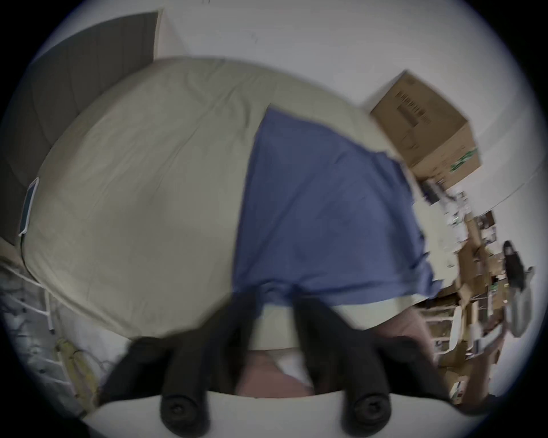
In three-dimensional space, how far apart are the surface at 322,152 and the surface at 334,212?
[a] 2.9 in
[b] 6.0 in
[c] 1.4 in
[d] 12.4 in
b
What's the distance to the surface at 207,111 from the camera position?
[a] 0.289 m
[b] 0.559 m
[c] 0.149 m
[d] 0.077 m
a
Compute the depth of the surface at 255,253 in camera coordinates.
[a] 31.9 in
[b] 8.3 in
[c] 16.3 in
b
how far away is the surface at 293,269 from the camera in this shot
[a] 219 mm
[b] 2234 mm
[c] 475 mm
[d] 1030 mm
a
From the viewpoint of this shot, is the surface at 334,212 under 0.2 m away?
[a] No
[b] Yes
a
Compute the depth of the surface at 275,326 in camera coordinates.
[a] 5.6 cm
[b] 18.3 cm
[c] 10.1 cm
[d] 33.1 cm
b
